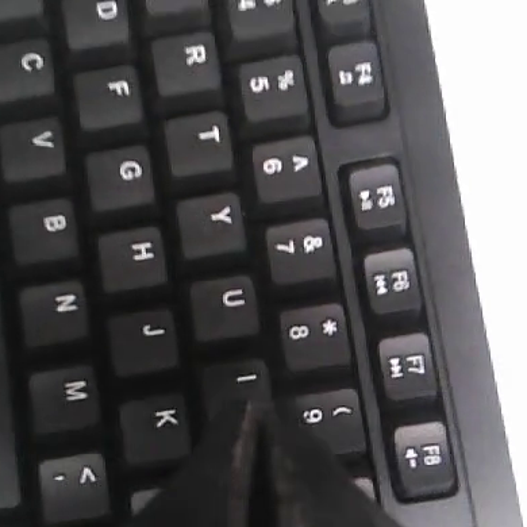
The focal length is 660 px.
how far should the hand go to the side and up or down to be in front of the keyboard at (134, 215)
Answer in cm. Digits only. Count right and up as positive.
(-2.8, 3.8)

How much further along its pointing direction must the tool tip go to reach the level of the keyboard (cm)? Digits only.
4.8

